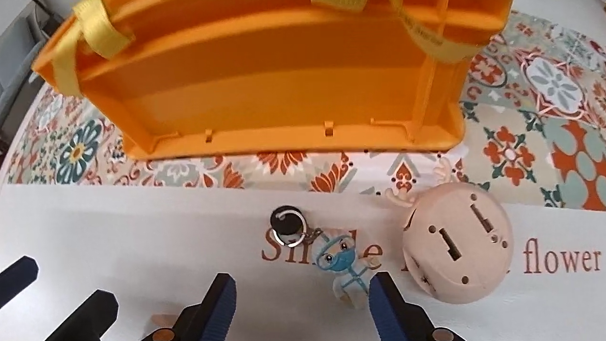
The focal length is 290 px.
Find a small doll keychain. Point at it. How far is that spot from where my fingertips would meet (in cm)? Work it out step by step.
Where the fingertips would meet: at (305, 285), depth: about 12.9 cm
Small doll keychain: at (333, 247), depth: about 16.3 cm
Forward = object depth - fingertip depth = 16.3 - 12.9 = 3.4 cm
Right of the fingertips: about 1.6 cm
Down from the fingertips: about -1.3 cm
Total distance = sqrt(forward^2 + right^2 + down^2) = sqrt(3.4^2 + 1.6^2 + (-1.3)^2) = 4.0 cm
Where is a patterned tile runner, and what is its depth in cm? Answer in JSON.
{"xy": [531, 120], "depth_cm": 19.5}
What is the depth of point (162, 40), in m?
0.124
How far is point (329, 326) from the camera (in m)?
0.171
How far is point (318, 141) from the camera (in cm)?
20.3
